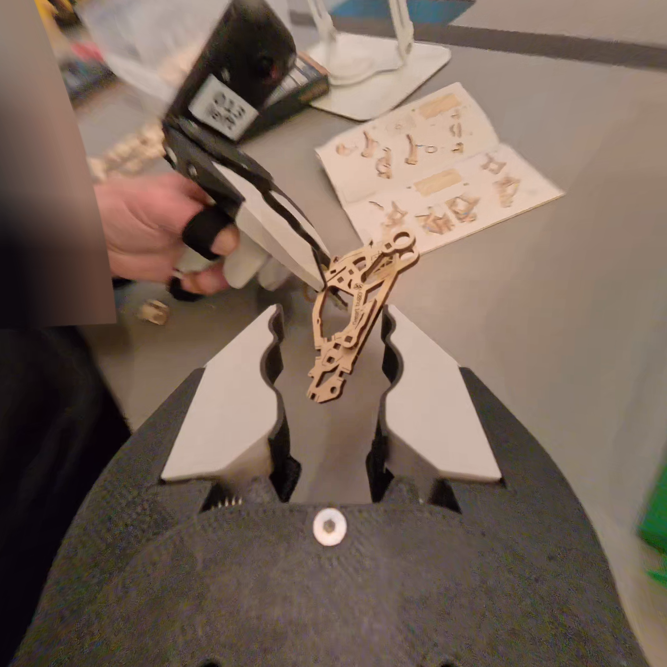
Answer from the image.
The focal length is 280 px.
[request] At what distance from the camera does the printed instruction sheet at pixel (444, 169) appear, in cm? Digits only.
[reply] 27.0
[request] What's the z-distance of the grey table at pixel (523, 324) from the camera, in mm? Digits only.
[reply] 192
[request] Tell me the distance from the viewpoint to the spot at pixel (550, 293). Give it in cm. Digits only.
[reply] 19.8
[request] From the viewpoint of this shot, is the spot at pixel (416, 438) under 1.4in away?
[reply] No
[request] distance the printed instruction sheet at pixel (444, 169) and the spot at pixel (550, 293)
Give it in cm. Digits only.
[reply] 15.6
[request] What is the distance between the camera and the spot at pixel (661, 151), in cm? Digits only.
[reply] 22.9
